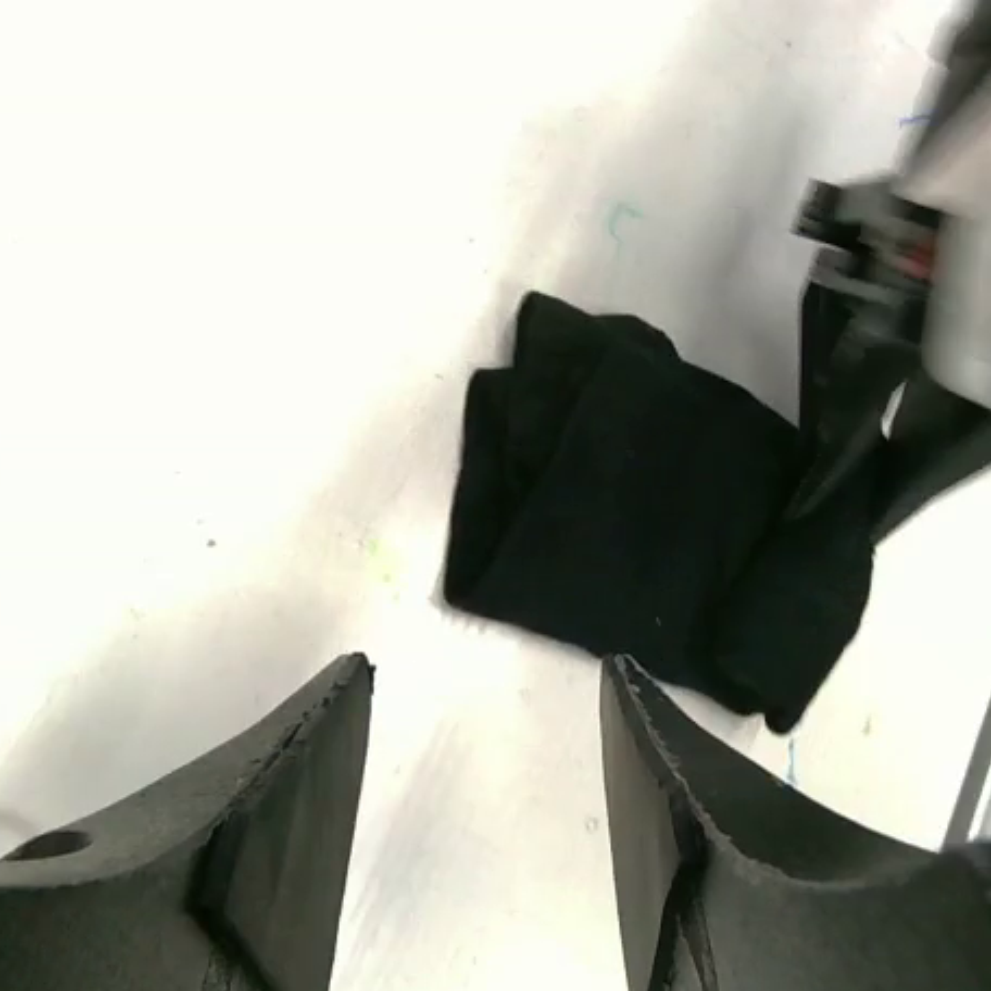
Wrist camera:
> Which way, and how far, should the hand shift sideways to be centered on the black fabric at (631, 479) in m? Answer in JSON. Count right as positive.
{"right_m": 0.038}
> How much further along its pointing direction must the tool tip go to reach the level of the black fabric at (631, 479) in m? Answer in JSON.
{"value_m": 0.105}
